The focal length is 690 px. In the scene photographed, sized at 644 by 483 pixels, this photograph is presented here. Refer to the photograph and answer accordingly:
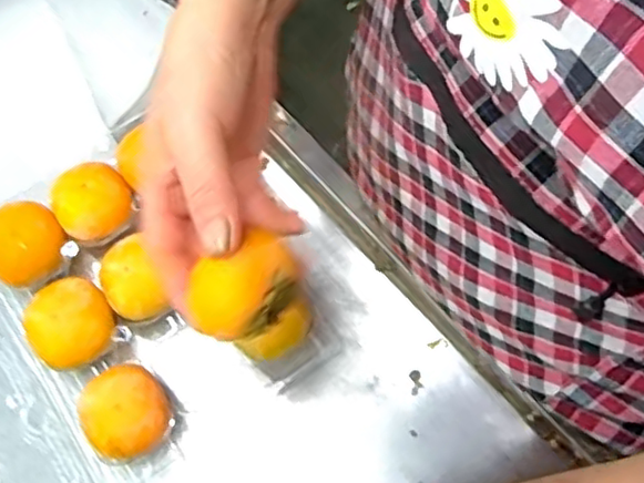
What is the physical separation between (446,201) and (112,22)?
0.342 meters

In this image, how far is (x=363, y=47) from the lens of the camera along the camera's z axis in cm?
39.1

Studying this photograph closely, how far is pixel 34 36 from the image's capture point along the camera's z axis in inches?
22.05

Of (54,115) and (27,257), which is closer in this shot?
(27,257)

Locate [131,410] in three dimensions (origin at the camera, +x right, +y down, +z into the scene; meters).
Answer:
(-0.114, 0.101, 0.404)

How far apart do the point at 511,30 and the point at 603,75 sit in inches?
1.31

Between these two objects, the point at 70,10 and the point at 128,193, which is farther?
the point at 70,10

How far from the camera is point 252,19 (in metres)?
0.325

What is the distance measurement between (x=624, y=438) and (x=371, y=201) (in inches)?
7.33

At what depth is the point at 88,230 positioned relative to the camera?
1.474ft

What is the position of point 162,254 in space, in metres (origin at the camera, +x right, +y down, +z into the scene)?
(-0.080, 0.006, 0.340)

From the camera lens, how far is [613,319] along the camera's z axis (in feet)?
1.002

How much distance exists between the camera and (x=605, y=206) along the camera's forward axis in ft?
0.657

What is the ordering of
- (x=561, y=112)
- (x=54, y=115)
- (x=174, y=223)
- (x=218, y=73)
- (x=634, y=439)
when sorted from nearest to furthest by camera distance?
(x=561, y=112), (x=218, y=73), (x=174, y=223), (x=634, y=439), (x=54, y=115)

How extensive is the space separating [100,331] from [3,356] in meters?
0.090

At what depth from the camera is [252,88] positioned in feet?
1.074

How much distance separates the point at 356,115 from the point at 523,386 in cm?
17.9

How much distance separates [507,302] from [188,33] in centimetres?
20.0

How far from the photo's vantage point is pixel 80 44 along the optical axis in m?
0.547

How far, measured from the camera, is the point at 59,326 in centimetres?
41.9

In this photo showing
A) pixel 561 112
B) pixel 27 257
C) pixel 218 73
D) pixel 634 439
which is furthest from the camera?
pixel 27 257

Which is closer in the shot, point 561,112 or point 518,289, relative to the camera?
point 561,112

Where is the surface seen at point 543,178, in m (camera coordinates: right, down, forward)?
(0.088, -0.025, 0.283)
